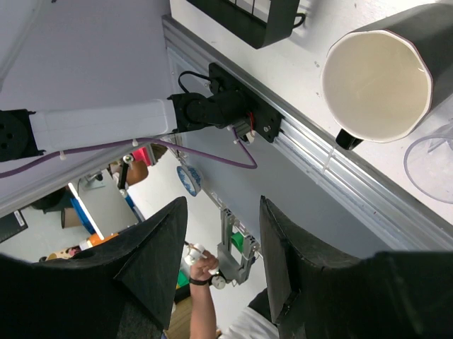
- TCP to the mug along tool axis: 5in
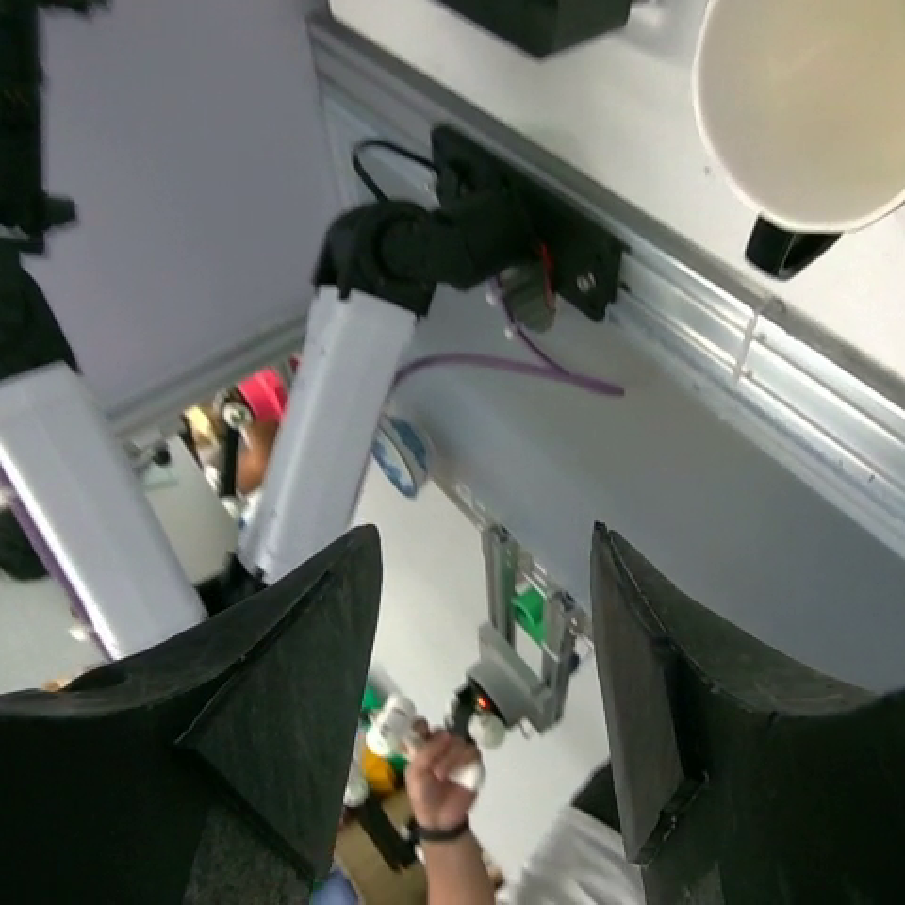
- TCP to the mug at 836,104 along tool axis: 6in
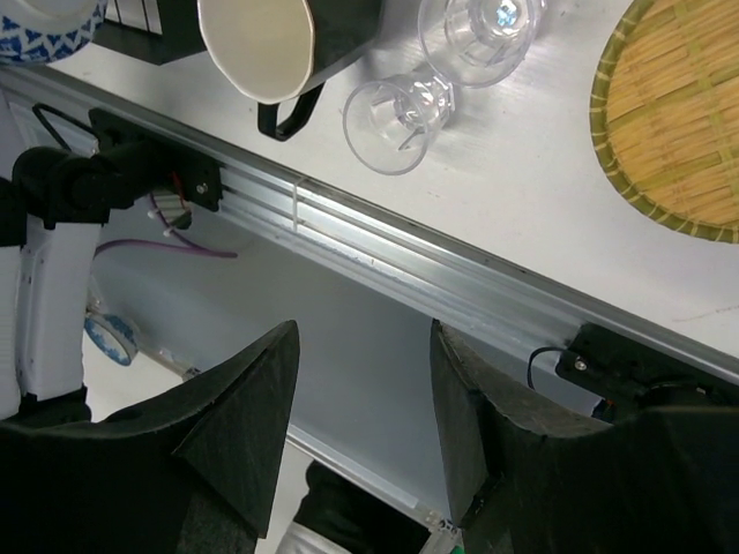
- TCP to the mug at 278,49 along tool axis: 8in
